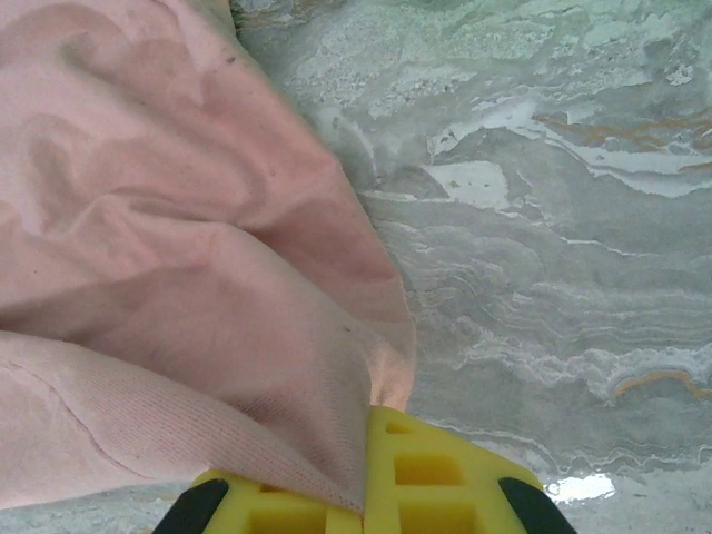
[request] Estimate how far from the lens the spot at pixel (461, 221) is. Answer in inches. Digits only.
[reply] 7.1
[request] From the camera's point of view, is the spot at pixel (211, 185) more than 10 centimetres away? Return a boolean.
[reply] True
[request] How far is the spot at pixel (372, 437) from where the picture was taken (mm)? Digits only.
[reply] 78
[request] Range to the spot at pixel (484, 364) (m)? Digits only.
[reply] 0.174
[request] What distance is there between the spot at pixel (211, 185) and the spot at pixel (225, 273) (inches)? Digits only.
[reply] 1.6
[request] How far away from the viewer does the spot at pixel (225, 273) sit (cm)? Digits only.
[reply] 17.8
